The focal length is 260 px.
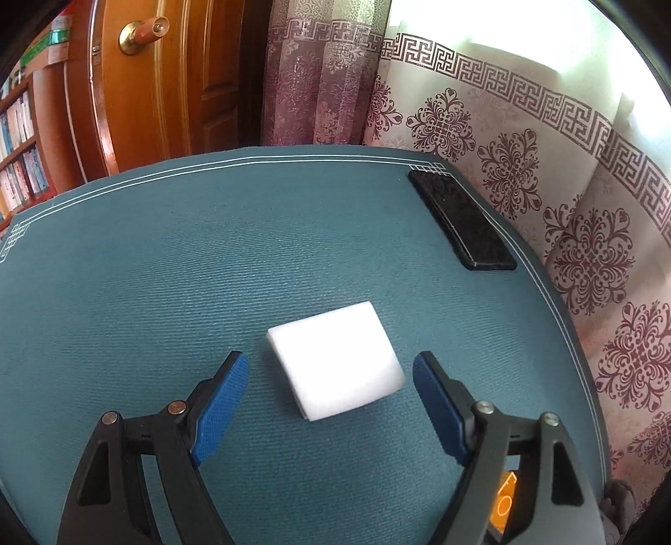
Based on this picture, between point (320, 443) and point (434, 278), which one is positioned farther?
point (434, 278)

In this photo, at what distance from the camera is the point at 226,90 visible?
516 mm

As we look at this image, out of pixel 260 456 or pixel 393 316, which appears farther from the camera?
pixel 393 316

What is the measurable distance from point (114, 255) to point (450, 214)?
328 mm

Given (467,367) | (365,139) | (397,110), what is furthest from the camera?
(365,139)

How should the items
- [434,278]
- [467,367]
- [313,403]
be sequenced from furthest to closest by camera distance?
[434,278]
[467,367]
[313,403]

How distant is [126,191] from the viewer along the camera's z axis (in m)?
0.213

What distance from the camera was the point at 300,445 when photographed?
0.372ft

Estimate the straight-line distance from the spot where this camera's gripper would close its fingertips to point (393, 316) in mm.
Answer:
59

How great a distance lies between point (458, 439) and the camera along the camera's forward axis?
0.201ft

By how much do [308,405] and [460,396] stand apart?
6.2 centimetres

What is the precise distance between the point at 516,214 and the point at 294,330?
0.314m

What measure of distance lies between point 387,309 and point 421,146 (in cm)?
33.2

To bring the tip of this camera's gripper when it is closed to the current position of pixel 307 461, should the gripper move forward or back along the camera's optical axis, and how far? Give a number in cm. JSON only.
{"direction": "back", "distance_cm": 2.2}

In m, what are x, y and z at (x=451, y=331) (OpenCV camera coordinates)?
(0.086, 0.032, 0.168)

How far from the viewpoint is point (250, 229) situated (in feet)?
0.649

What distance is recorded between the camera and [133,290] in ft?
0.485

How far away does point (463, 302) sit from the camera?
186mm

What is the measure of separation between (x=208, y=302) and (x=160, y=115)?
1.566 feet

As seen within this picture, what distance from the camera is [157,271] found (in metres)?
0.161

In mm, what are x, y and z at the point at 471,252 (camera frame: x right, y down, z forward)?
(130, -32, 212)

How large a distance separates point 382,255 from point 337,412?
13.1cm

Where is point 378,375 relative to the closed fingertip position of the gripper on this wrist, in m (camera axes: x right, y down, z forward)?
(0.022, 0.006, -0.019)

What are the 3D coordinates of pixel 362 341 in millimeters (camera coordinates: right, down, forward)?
(15, 25, 118)

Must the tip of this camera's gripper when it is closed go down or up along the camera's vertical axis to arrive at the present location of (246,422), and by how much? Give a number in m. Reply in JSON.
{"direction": "down", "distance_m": 0.036}

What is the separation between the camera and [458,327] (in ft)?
0.562

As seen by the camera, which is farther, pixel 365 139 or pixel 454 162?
pixel 365 139
